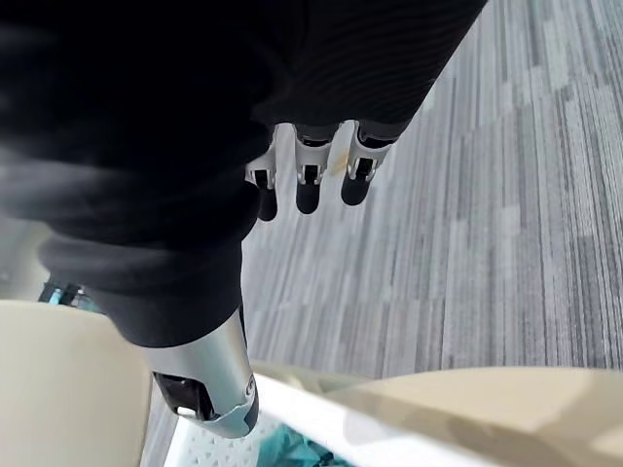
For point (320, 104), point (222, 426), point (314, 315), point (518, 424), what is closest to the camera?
point (320, 104)

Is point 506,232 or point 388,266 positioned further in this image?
point 388,266

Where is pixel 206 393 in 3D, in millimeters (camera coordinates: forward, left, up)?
(73, 24, -36)

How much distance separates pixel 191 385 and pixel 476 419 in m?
0.17

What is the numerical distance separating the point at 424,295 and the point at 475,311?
0.13 meters

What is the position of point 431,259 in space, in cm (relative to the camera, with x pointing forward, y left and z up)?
(75.1, -32.3, -3.5)

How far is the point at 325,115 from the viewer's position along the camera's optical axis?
0.229ft

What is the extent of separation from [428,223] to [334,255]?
1.289 feet

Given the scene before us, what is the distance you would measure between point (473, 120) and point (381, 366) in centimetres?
70.7

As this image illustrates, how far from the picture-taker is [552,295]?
20.58 inches

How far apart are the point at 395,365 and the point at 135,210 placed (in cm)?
77.7

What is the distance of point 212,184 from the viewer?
52 mm

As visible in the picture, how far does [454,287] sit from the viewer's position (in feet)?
2.21

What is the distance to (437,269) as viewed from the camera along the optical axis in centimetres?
72.7

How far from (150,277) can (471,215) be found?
0.79 m

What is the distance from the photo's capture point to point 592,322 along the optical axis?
46.5 cm

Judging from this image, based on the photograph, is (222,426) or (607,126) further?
(607,126)

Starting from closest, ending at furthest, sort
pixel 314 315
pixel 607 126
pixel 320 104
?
1. pixel 320 104
2. pixel 607 126
3. pixel 314 315

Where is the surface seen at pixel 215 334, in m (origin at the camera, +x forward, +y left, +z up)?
(0.069, 0.021, -0.021)

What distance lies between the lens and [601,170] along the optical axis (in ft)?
1.75

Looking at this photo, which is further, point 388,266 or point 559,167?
point 388,266

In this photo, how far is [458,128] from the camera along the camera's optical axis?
2.784 feet

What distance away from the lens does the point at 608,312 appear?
45.3 cm
